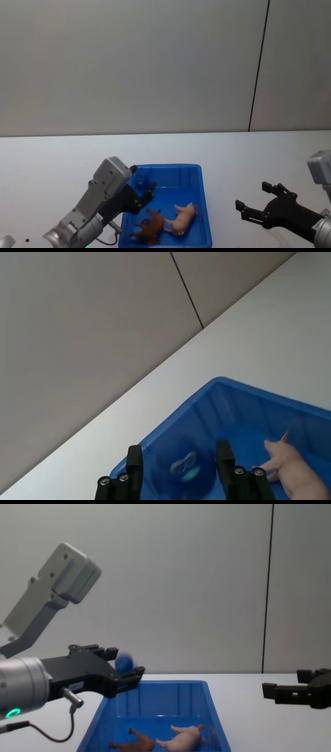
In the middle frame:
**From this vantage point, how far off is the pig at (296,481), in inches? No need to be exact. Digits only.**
10

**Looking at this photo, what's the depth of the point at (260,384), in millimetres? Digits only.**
404

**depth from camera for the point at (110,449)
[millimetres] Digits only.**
429

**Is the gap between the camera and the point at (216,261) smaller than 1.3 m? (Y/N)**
Y

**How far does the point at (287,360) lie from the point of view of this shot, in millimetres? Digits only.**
421

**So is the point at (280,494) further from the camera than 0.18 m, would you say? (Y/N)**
Y

